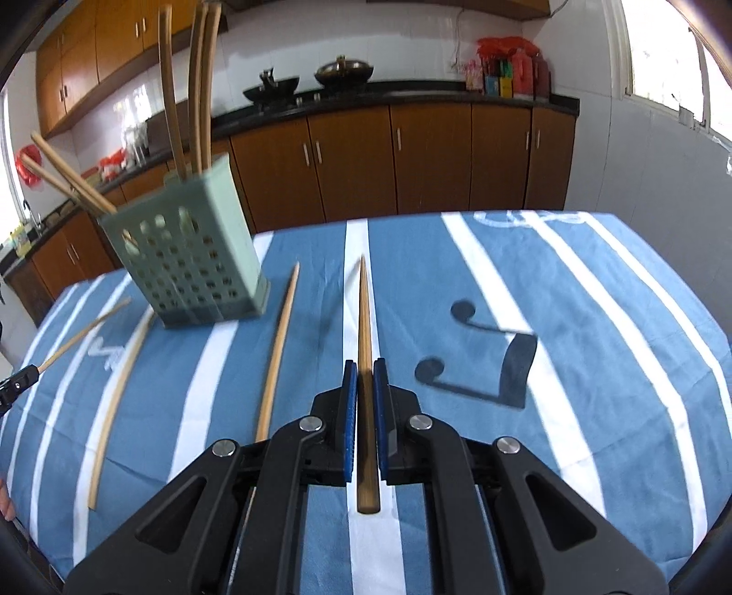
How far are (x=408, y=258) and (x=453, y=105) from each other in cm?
125.2

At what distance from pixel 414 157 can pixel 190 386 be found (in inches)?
54.21

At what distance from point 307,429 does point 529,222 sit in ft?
1.34

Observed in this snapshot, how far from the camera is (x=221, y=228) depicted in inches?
7.70

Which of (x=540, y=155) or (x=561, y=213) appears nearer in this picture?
(x=561, y=213)

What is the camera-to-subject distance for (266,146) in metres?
1.15

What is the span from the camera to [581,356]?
7.19 inches

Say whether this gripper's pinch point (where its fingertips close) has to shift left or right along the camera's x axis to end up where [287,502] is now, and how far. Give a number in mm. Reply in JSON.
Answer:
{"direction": "left", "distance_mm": 18}

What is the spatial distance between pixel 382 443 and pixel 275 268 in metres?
0.28

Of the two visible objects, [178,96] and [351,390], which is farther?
[178,96]

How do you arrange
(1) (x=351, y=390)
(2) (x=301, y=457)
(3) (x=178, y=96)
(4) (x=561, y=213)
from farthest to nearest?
(3) (x=178, y=96), (4) (x=561, y=213), (1) (x=351, y=390), (2) (x=301, y=457)

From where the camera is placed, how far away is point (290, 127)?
3.625 feet

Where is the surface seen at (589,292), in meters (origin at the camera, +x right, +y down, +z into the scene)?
(0.243, -0.005, 0.236)

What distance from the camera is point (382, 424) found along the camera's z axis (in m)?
0.08

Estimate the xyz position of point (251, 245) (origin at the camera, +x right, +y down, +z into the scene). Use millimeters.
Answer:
(-109, -49, 251)

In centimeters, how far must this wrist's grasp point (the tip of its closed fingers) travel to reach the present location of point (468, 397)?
9.0

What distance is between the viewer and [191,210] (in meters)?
0.18

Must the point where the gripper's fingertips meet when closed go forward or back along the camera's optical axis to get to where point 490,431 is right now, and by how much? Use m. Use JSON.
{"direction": "forward", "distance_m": 0.026}

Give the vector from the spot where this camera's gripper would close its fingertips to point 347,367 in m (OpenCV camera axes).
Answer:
(-0.009, -0.007, -0.014)

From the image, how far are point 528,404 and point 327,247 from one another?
0.28 metres

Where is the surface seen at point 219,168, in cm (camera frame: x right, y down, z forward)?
(-11.4, -10.0, 18.2)

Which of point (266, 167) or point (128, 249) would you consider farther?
point (266, 167)

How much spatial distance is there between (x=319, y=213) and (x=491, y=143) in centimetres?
100.0

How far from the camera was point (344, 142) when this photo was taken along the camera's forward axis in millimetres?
1192

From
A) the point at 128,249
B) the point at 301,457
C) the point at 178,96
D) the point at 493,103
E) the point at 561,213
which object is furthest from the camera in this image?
the point at 178,96

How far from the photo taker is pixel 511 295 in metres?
0.25

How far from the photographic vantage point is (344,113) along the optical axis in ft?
3.60
